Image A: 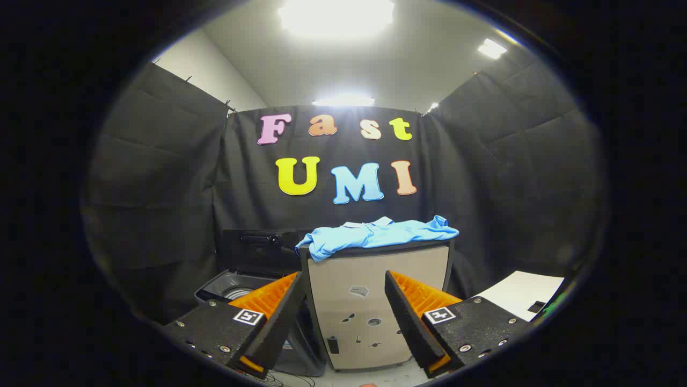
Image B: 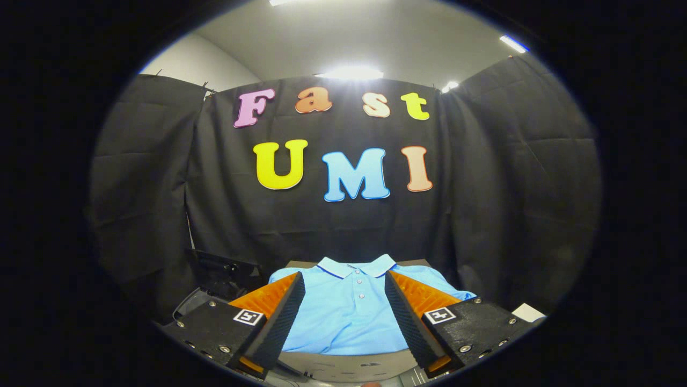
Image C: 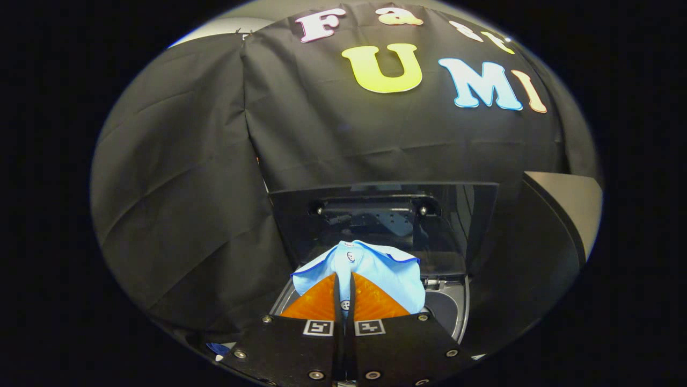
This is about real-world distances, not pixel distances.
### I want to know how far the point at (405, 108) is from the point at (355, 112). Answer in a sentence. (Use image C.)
The point at (355, 112) lies at a distance from the point at (405, 108) of about 20.7 cm.

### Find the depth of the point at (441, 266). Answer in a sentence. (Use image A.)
From where the picture was taken, the point at (441, 266) is about 36.4 cm away.

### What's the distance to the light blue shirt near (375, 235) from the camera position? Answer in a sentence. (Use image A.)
The distance between the lens and the light blue shirt near (375, 235) is 43.8 cm.

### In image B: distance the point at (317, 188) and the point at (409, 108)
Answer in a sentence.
A straight line from the point at (317, 188) to the point at (409, 108) would be 84.3 cm long.

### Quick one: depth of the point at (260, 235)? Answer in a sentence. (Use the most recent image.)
Along the camera's viewing axis, the point at (260, 235) is 67.4 cm out.

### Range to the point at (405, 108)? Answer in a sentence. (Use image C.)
The image puts the point at (405, 108) at a depth of 58.7 cm.

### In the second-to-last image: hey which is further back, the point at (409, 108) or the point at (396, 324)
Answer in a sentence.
Between the point at (409, 108) and the point at (396, 324), the more distant from the lens is the point at (409, 108).

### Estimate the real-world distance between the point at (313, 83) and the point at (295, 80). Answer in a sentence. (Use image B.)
The point at (295, 80) lies at a distance from the point at (313, 83) of about 14.1 cm.

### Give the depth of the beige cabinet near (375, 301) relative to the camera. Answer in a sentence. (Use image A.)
The distance between the lens and the beige cabinet near (375, 301) is 36.2 cm.

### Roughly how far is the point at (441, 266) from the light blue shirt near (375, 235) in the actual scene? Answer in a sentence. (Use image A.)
Going straight from the point at (441, 266) to the light blue shirt near (375, 235) covers 19.5 cm.

